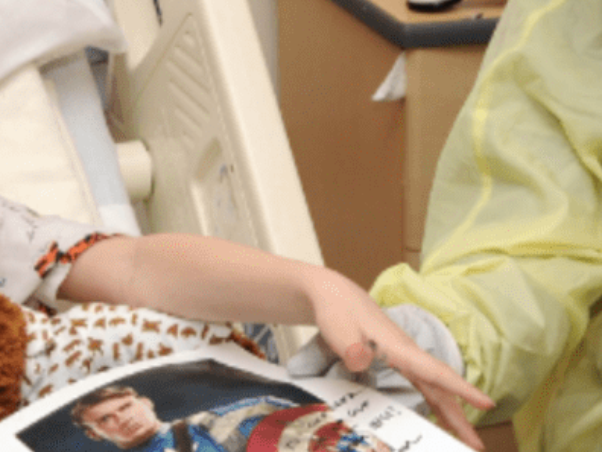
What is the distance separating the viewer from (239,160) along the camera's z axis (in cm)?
127

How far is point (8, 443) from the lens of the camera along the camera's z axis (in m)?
1.00

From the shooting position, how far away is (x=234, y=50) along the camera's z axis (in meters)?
1.33

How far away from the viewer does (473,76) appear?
164 cm

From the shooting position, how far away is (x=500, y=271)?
3.97 ft

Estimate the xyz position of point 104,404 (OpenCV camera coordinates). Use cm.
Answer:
(-14, 13, 102)

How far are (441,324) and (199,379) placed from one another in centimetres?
21

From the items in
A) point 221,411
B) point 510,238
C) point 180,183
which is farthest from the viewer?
point 180,183

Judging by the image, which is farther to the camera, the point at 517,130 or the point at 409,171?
the point at 409,171

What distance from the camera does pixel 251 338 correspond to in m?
1.31

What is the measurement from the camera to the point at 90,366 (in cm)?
113

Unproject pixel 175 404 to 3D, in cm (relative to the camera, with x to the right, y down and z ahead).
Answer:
(-9, 13, 102)

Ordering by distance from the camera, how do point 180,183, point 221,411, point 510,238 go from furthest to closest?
point 180,183, point 510,238, point 221,411

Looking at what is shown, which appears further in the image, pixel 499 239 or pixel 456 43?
pixel 456 43

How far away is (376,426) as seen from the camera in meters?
0.99

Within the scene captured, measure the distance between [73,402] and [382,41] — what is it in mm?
833

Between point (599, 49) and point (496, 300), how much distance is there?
0.27 metres

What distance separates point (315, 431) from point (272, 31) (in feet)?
4.18

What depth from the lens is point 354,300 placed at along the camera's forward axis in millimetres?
1048

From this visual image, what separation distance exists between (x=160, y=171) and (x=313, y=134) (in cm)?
52

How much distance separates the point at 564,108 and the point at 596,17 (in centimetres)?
10

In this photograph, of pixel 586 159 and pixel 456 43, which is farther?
pixel 456 43

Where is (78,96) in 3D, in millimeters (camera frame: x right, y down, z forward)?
(-246, -143, 1568)
